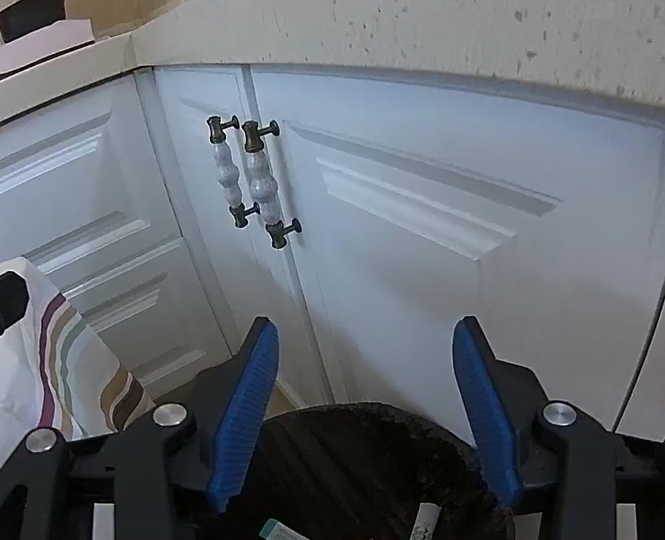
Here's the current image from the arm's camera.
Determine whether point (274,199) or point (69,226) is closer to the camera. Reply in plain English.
Comparing point (274,199) and point (69,226), the smaller distance from the camera belongs to point (274,199).
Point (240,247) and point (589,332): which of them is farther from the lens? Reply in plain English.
Checking point (240,247) against point (589,332), the farther from the camera turns out to be point (240,247).
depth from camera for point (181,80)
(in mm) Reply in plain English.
The camera is separated from point (181,80) by 523 millimeters.
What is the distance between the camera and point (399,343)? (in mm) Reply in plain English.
The range from the camera to point (399,343) is 350 millimeters.
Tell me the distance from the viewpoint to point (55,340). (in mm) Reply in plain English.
Point (55,340) lies at roughly 385 millimeters from the camera.
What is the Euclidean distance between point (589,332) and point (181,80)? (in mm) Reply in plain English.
As the crow flies, point (589,332) to point (181,80) is 538 millimeters.
